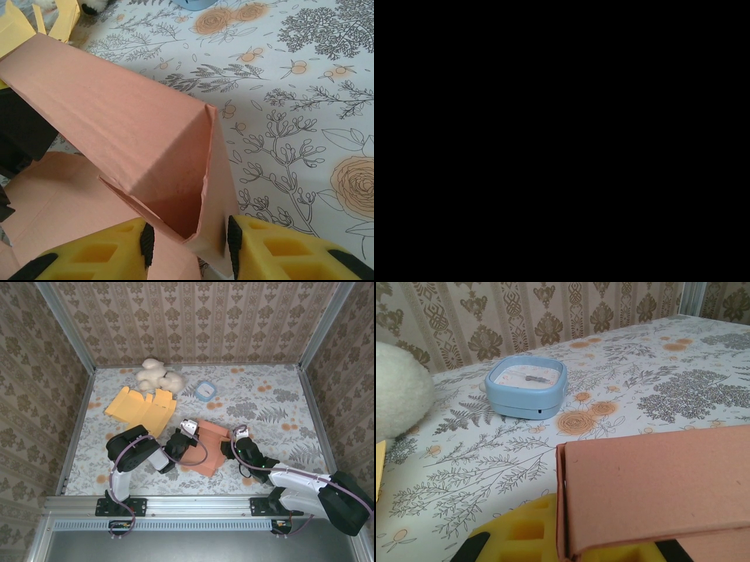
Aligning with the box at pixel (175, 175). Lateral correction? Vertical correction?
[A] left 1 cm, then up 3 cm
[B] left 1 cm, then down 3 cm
[A] left 1 cm, then up 3 cm
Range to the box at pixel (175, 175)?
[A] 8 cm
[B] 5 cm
[A] 8 cm
